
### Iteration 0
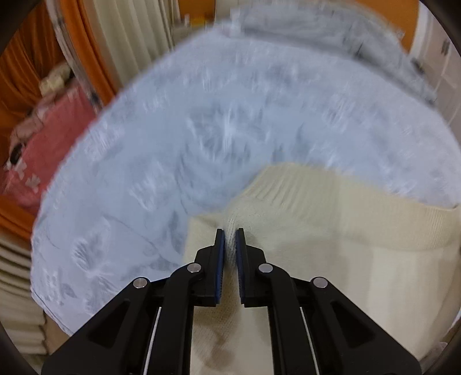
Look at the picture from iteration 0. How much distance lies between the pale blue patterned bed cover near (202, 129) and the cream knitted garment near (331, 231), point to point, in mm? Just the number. 240
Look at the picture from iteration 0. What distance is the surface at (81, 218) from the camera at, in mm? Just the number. 205

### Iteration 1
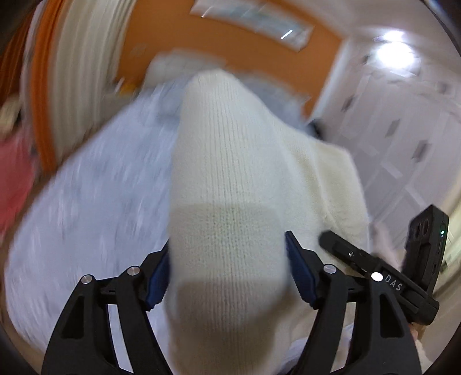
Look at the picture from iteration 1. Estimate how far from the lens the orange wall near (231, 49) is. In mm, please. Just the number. 1642
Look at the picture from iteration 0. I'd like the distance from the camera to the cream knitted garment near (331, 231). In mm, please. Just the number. 178

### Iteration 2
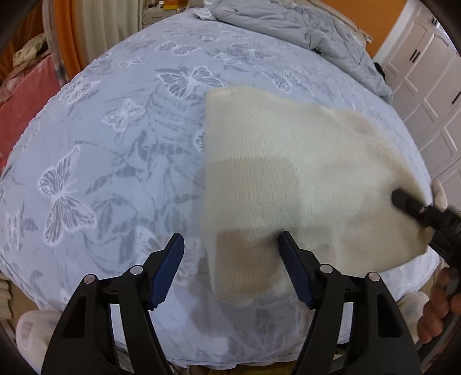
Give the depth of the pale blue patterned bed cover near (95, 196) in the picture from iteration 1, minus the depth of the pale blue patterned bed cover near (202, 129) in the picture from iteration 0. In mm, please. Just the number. 157
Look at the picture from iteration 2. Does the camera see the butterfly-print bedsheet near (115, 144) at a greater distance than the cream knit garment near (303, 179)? Yes.
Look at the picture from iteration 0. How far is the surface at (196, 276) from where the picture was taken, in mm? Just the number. 74
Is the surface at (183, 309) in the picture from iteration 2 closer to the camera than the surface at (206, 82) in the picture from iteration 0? Yes.
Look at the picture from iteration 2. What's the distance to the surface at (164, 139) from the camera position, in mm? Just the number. 219
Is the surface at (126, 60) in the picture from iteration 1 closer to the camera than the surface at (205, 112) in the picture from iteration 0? No.
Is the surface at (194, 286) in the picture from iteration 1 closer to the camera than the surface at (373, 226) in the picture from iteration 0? Yes.
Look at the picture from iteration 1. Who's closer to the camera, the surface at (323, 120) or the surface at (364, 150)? surface at (364, 150)
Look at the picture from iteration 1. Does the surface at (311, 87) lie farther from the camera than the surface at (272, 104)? Yes.
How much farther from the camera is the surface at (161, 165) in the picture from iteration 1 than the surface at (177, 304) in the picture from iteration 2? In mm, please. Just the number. 526
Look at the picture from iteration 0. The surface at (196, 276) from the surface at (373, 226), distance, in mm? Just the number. 238
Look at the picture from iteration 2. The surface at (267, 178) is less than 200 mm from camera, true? Yes.
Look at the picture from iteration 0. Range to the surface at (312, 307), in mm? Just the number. 60
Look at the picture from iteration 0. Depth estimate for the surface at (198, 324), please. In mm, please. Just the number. 125
